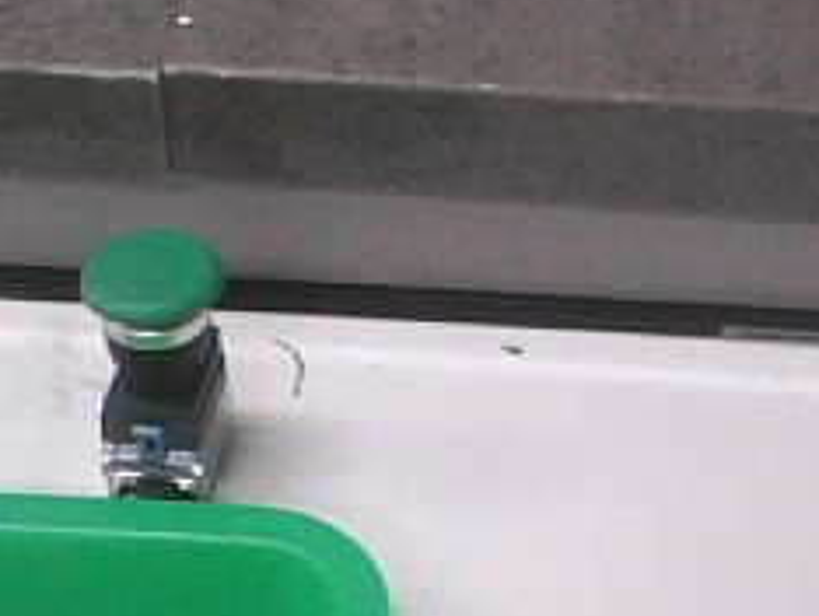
Q1. Quick check: width of the green button? Roughly is fine.
A1. 4 centimetres

Q2. Estimate depth: the green button. Roughly is fine.
A2. 46 centimetres

